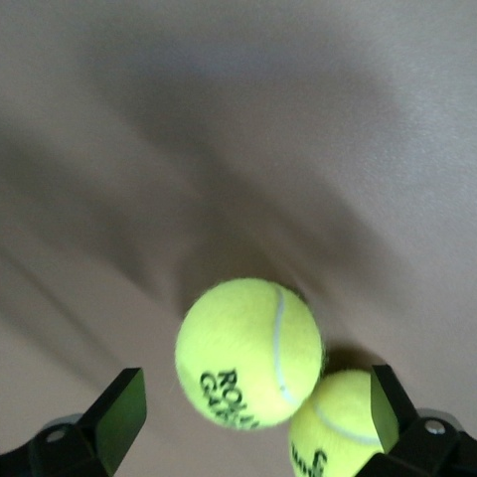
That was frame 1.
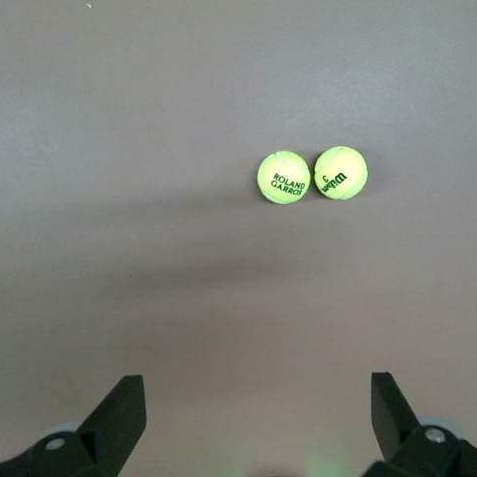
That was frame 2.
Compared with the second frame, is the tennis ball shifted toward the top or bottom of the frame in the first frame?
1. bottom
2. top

1. bottom

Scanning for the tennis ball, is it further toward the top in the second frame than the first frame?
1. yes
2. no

1. yes

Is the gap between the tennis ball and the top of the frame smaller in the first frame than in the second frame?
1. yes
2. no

2. no

